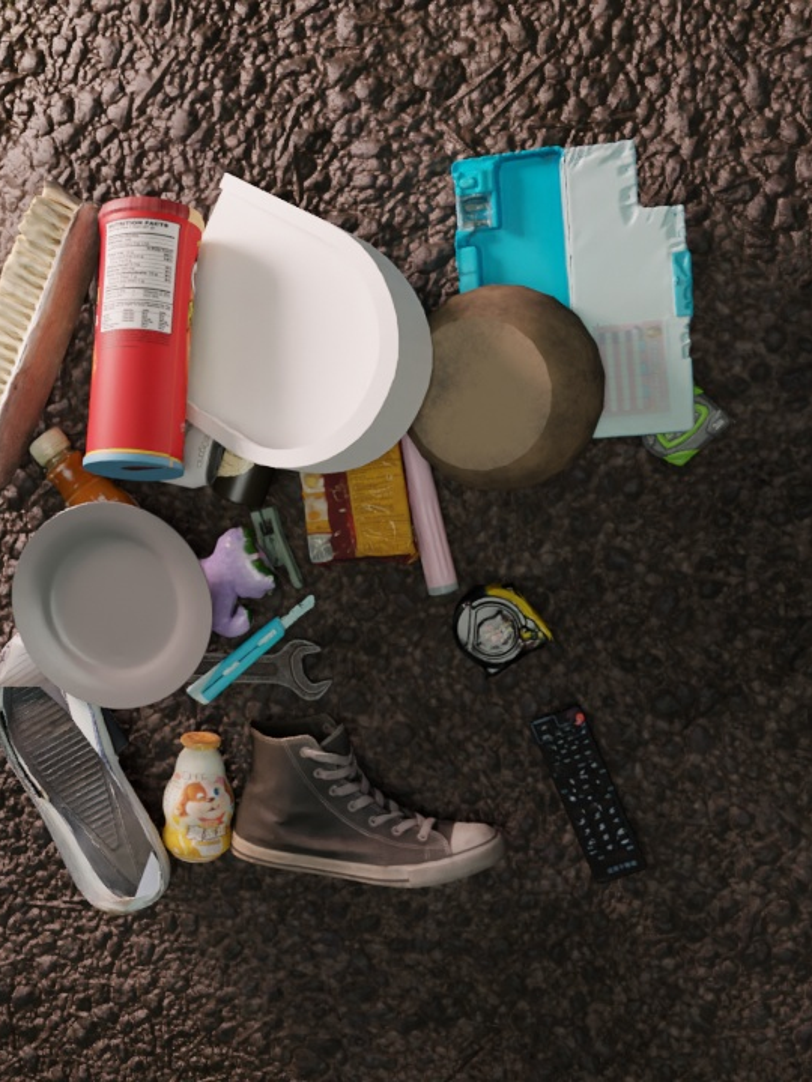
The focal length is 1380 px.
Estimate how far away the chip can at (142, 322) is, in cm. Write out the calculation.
Opposite edges: (152, 196), (135, 480)
True size across the line of sight ≈ 23.0 cm
Size in pixels = √((152 - 135)² + (480 - 196)²) = 285 px
Depth = focal length × true size / size in pixels = 1380 × 23.0 / 285 = 111.4 cm
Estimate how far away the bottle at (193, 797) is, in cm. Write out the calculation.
Opposite edges: (197, 730), (197, 863)
True size across the line of sight ≈ 11.6 cm
Size in pixels = 863 - 730 = 133 px
Depth = focal length × true size / size in pixels = 1380 × 11.6 / 133 = 120.4 cm
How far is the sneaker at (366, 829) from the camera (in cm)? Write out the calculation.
Opposite edges: (238, 801), (504, 845)
True size across the line of sight ≈ 22.8 cm
Size in pixels = √((504 - 238)² + (845 - 801)²) = 270 px
Depth = focal length × true size / size in pixels = 1380 × 22.8 / 270 = 116.5 cm
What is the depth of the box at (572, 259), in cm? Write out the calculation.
Opposite edges: (602, 143), (602, 438)
True size across the line of sight ≈ 23.0 cm
Size in pixels = 438 - 143 = 295 px
Depth = focal length × true size / size in pixels = 1380 × 23.0 / 295 = 107.6 cm
